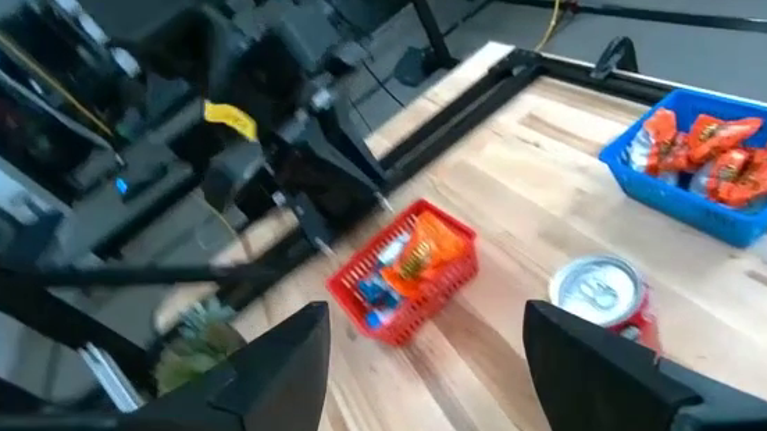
The distance from the fingertips to the orange candy packet at pixel 435,246 is 14.4 inches.
The distance from the fingertips to the red can is 8.4 inches.
